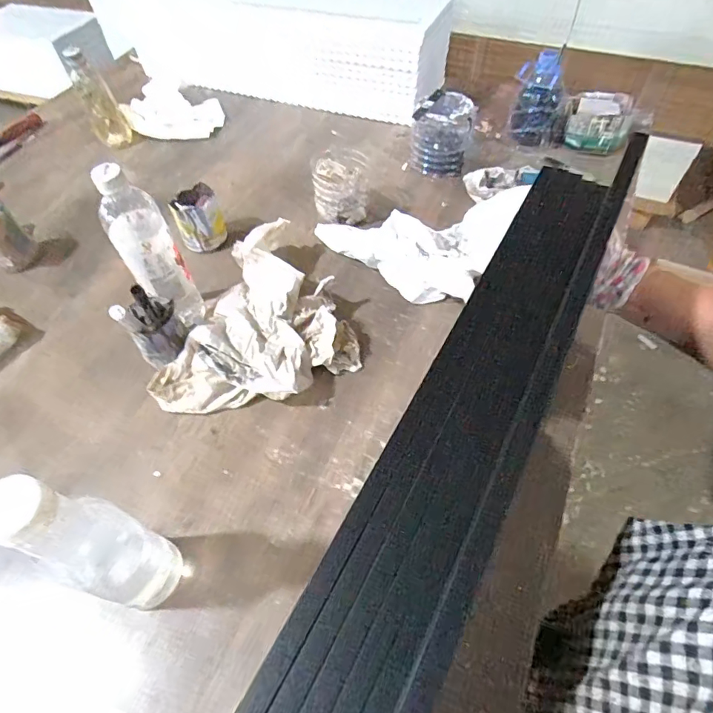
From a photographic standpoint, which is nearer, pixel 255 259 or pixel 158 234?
pixel 158 234

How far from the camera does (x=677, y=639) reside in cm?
20.4

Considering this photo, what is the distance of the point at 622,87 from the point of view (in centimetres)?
195.6

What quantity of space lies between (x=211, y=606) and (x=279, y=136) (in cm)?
85.1

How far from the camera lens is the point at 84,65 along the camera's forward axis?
83.8cm

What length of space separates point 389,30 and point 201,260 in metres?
0.53

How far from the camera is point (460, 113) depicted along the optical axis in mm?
757

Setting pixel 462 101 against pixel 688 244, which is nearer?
pixel 462 101

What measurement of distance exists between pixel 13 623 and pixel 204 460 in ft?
0.75

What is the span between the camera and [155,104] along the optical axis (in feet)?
3.09

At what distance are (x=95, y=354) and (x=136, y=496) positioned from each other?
23.4 centimetres

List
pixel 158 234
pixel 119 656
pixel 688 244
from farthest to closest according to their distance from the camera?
pixel 688 244 > pixel 158 234 > pixel 119 656

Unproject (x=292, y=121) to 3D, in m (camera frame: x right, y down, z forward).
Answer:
(-0.133, -0.488, 0.966)

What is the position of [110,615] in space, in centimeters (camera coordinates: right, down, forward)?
(-23.6, 24.9, 44.6)

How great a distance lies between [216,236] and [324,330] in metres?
0.27

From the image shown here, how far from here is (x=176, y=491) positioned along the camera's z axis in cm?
50.8

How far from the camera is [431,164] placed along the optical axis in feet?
2.68

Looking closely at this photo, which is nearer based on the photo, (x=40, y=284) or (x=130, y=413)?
(x=130, y=413)

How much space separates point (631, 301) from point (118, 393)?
23.65 inches

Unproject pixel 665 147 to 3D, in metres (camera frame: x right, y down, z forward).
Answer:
(1.361, -0.921, 2.042)

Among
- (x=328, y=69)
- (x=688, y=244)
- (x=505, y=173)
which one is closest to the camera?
(x=505, y=173)

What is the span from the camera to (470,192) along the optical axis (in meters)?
0.77

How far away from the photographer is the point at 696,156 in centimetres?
203.2
